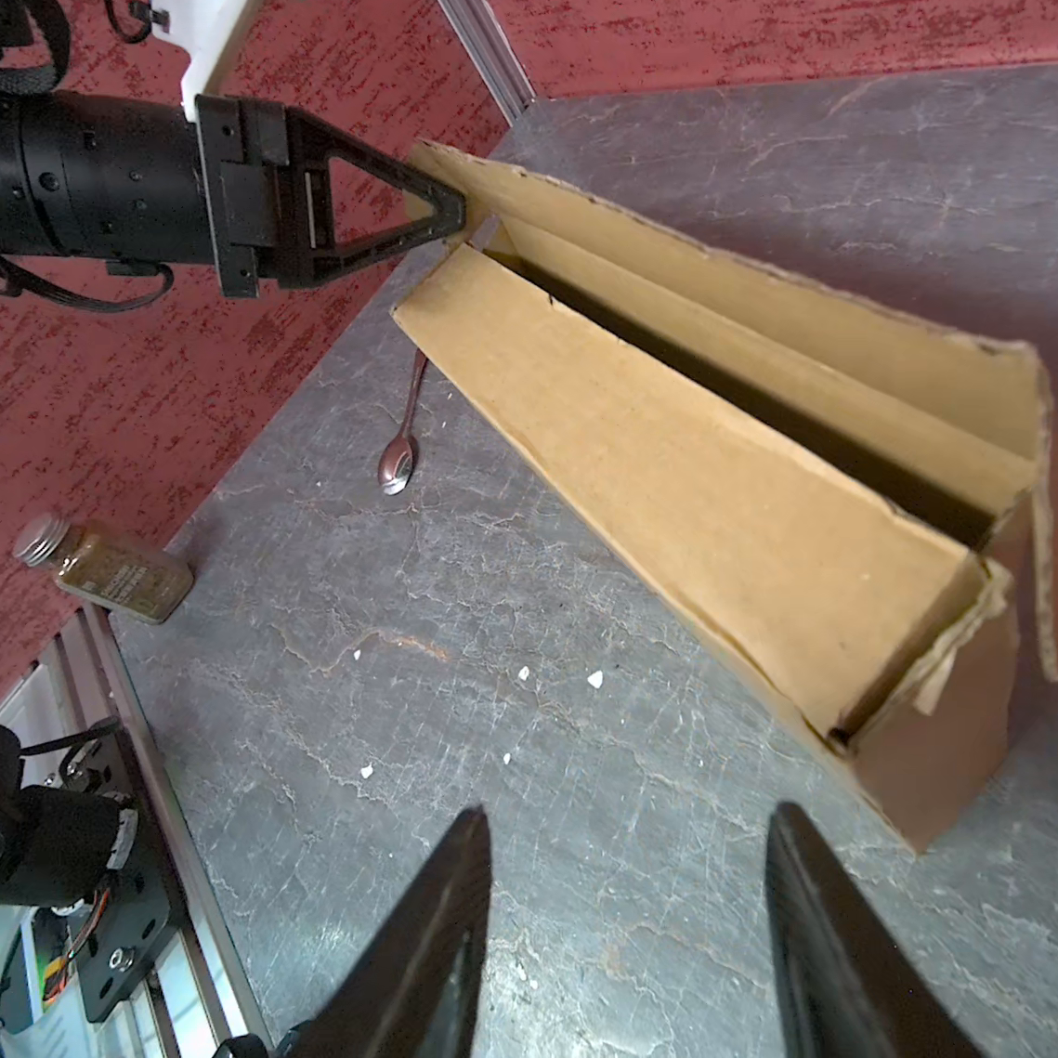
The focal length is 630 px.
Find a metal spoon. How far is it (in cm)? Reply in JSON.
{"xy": [403, 451], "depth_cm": 51.9}
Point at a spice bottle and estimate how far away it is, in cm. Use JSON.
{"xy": [106, 568], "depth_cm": 51.3}
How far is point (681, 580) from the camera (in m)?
0.157
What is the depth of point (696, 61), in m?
0.619
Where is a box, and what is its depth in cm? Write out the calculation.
Position in the image: (825, 471)
Opposite edges: (617, 554), (866, 300)
Apparent size = √((866 − 617)² + (554 − 300)²) = 356 px
Real size ≈ 8.5 cm
Depth = focal length × real size / apparent size = 630 × 8.5 / 356 = 15.0 cm
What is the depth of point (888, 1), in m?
0.473
